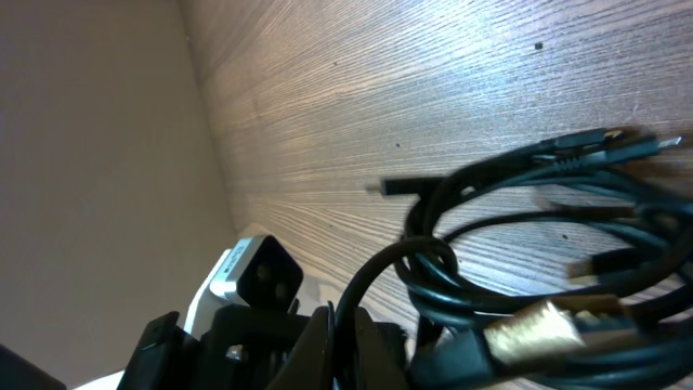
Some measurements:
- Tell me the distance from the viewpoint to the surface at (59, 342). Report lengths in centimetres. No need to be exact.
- approximately 61 cm
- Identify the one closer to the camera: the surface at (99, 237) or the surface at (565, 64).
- the surface at (565, 64)
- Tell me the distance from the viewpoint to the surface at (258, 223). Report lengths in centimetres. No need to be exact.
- approximately 63 cm
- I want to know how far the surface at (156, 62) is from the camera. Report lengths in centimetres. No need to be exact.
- approximately 65 cm
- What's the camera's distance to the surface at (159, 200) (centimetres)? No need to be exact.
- approximately 68 cm
